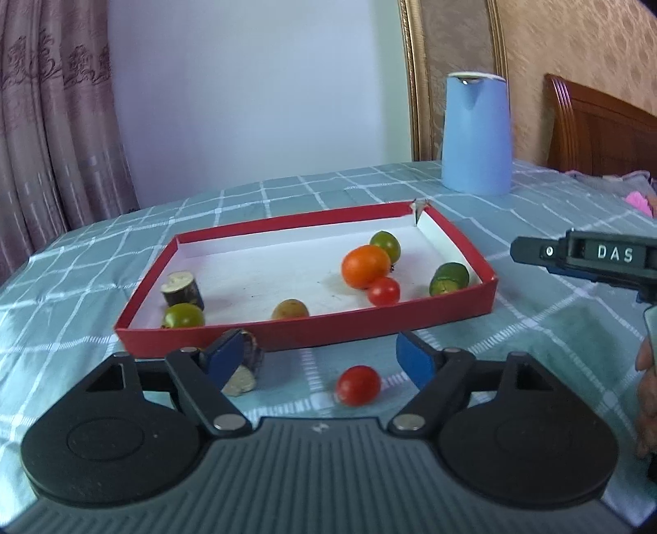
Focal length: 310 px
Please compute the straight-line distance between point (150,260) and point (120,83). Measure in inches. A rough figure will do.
46 inches.
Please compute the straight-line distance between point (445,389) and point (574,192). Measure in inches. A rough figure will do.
28 inches.
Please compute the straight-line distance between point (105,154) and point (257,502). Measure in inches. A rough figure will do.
57 inches.
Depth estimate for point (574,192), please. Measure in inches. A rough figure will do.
19 inches.
